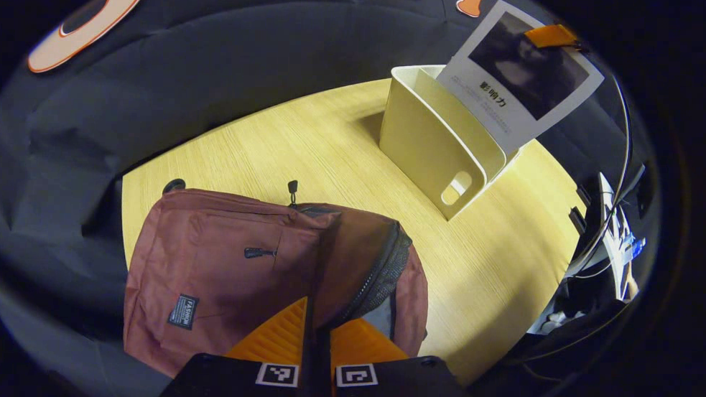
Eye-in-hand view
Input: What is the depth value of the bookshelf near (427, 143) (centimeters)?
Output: 34 cm, roughly.
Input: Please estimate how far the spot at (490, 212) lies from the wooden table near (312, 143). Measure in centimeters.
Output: Close to 39 cm.
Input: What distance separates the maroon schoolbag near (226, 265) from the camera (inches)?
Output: Roughly 8 in from the viewpoint.
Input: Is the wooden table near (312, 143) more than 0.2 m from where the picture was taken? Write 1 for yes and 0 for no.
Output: 1
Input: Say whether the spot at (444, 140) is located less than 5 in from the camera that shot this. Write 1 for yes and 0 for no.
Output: 0
